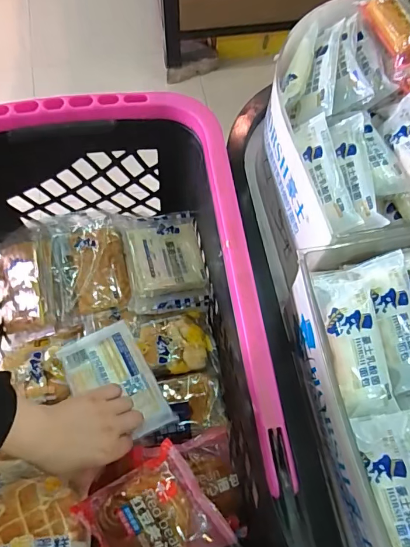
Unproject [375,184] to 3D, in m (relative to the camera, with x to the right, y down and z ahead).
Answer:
(0.167, -0.087, 0.410)

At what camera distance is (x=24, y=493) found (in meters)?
0.460

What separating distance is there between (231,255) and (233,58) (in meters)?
1.405

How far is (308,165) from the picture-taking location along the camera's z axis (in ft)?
1.331

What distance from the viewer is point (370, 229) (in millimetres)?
377

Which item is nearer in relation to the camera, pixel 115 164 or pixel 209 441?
pixel 209 441

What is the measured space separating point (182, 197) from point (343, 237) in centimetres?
32.7

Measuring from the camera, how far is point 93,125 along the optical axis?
0.519m

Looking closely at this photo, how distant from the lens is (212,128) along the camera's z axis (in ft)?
1.610

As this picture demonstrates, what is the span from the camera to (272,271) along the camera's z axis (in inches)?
20.13

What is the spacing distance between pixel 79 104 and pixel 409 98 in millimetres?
361

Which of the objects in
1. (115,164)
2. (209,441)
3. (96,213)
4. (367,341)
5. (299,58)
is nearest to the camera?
(367,341)

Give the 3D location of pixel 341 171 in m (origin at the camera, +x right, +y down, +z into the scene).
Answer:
(0.130, -0.097, 0.398)

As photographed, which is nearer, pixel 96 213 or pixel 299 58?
pixel 299 58

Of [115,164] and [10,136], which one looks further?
[115,164]

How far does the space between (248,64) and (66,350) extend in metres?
1.425

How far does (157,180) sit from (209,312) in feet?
0.685

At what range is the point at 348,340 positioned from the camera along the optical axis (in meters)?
0.340

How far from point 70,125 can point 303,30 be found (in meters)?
0.289

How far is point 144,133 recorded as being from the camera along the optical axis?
53.3 cm

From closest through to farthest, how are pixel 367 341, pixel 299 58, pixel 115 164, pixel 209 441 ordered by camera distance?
pixel 367 341 → pixel 299 58 → pixel 209 441 → pixel 115 164

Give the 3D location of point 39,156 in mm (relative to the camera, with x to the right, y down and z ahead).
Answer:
(-216, -152, 547)

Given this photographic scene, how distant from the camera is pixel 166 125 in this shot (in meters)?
0.520
